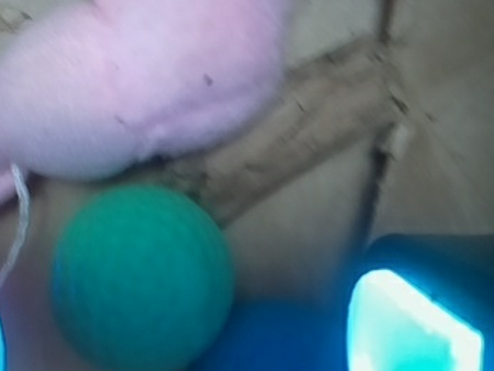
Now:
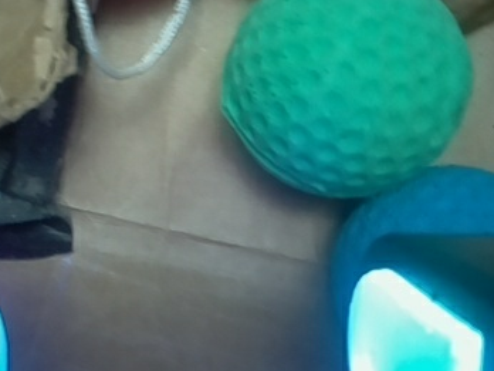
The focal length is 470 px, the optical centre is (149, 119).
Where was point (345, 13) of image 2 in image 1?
[135, 263]
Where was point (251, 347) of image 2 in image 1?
out of view
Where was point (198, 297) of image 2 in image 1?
out of view
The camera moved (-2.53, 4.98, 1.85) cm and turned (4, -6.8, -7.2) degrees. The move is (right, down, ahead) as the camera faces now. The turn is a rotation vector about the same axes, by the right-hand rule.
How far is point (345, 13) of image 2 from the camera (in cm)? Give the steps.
In image 1: (135, 263)
Lens distortion: small
With the camera's turn undone = (135, 263) rotated by (-4, 6.8, 7.2) degrees = (171, 300)
Shift in y = 300 - 13 = 287 px
Pixels from centre = 300 - 119 = 181 px
Depth = (focal length * move down - pixels from centre * move ahead) / shift = (470 * 4.98 - 181 * 1.85) / 287 = (2340.6 - 334.85) / 287 = 2005.75 / 287 = 7.0 cm
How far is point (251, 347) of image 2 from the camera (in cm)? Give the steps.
In image 1: out of view, so can't triangulate
Depth by eye ≈ 9.3 cm
